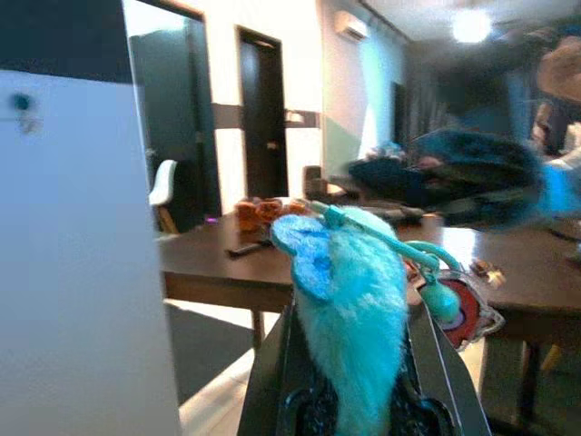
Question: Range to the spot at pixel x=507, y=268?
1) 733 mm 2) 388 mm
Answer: 1

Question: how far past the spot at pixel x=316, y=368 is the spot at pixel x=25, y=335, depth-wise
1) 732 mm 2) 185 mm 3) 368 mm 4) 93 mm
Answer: 3

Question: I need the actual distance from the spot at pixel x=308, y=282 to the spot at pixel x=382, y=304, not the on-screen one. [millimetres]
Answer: 15 mm

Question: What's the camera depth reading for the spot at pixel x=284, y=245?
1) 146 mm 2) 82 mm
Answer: 2

